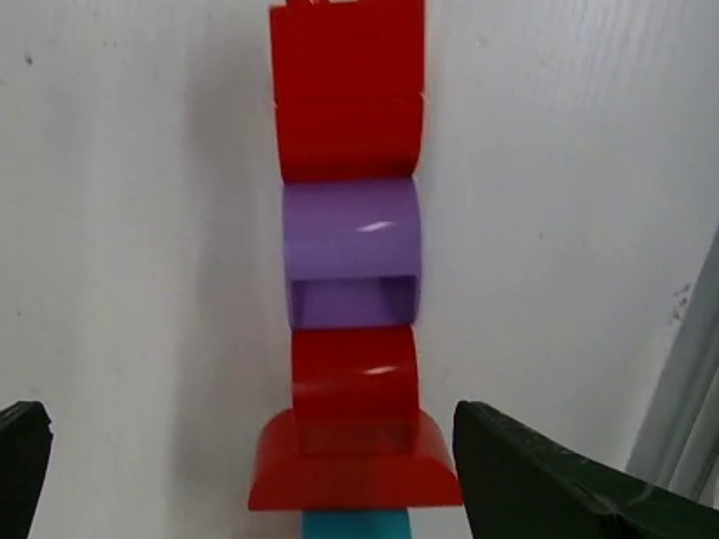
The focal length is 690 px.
In OpenGL-style texture coordinates with v = 0 at the bottom of the image, which has the greater v, the purple lego @ (349, 232) or the red lego @ (314, 464)?
The purple lego
If each object's y is its pixel distance from the top edge of the image, which is nearer zero, the purple lego @ (349, 232) or the red lego @ (314, 464)?
The purple lego
